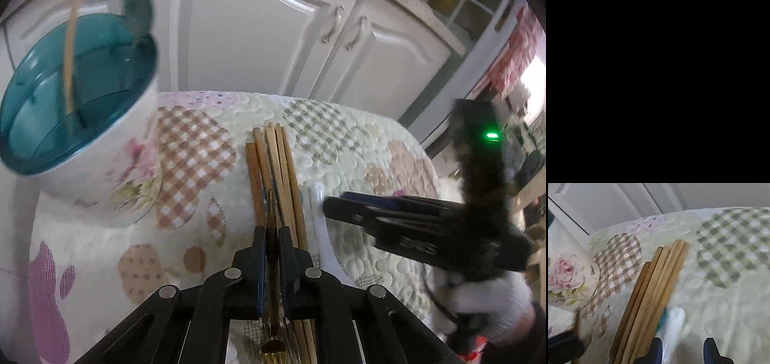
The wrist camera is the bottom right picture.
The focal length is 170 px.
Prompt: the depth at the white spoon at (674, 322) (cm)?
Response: 15.2 cm.

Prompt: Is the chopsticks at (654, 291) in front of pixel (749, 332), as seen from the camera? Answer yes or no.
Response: No.

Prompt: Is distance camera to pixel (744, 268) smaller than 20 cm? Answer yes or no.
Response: Yes.

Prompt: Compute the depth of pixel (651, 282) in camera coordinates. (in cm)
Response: 18.2 cm.

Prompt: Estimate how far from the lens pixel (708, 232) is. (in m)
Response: 0.190 m.

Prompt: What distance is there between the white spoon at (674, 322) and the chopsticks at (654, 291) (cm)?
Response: 3.9 cm.

